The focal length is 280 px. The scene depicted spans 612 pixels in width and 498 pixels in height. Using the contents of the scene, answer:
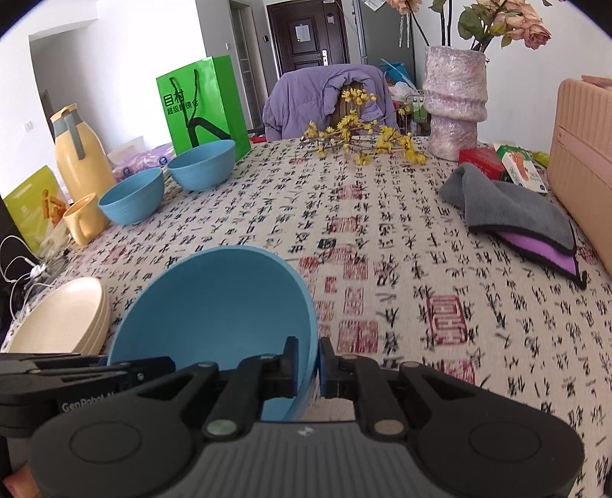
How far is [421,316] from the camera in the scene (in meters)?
0.238

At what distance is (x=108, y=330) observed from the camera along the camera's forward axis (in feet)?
0.904

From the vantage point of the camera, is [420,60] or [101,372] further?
[420,60]

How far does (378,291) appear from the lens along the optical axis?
0.877 feet

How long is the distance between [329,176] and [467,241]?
0.864ft

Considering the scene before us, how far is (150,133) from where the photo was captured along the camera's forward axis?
101.22 inches

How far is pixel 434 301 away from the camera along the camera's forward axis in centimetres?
24.7

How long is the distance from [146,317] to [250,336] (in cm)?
7.3

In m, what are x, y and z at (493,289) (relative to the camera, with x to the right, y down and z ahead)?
(0.190, 0.013, 0.244)

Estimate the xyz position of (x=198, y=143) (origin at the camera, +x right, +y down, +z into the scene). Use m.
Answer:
(-0.257, -0.317, 0.587)

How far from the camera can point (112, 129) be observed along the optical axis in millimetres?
2534

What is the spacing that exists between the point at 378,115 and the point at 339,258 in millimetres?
909

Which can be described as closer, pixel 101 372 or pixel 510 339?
pixel 101 372

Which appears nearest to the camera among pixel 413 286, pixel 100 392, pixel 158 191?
pixel 100 392

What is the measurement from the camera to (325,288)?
281mm

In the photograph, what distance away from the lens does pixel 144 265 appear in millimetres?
360

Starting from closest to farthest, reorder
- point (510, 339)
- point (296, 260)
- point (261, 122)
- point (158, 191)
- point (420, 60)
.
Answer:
1. point (510, 339)
2. point (296, 260)
3. point (158, 191)
4. point (420, 60)
5. point (261, 122)

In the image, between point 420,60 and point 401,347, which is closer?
point 401,347

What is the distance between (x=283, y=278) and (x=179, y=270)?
0.073 m

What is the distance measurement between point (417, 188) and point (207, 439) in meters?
0.439

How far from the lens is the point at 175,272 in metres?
0.175

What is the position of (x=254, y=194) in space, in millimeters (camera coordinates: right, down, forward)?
(-89, -138, 459)

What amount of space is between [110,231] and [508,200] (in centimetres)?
67.3
